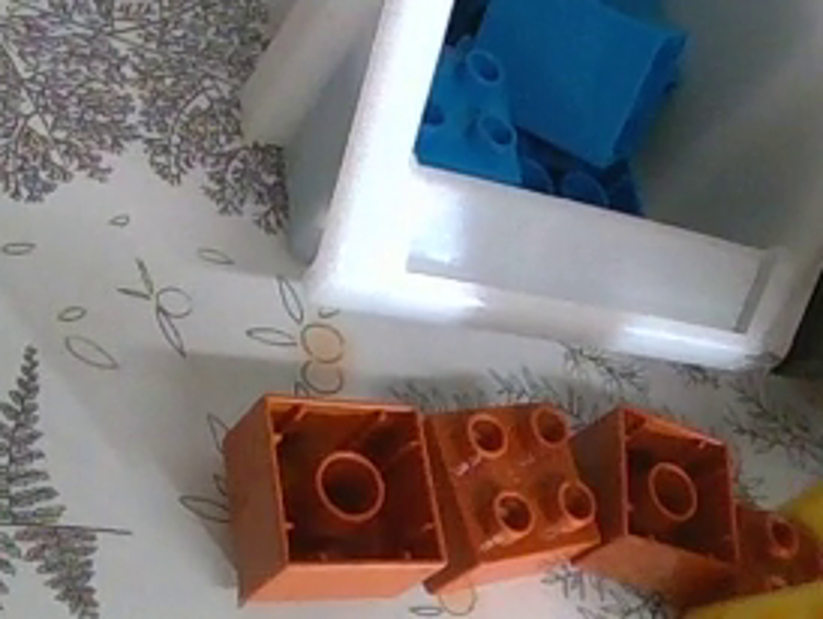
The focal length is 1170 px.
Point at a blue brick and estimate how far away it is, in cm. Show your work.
Pixel: (596, 67)
Edge pixels: (537, 133), (597, 2)
Apparent size = sqrt((597 - 537)**2 + (133 - 2)**2) = 144 px
Actual size ~ 3.0 cm
Distance = focal length * actual size / apparent size = 1170 * 3.0 / 144 = 24.4 cm
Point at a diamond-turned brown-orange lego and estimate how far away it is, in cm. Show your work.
Pixel: (328, 479)
Edge pixels: (233, 502), (434, 491)
Apparent size = sqrt((434 - 233)**2 + (502 - 491)**2) = 201 px
Actual size ~ 3.5 cm
Distance = focal length * actual size / apparent size = 1170 * 3.5 / 201 = 20.4 cm
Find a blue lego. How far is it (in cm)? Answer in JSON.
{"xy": [467, 136], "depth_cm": 23.0}
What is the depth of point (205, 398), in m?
0.222
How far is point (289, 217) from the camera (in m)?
0.252
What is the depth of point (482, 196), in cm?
22.0
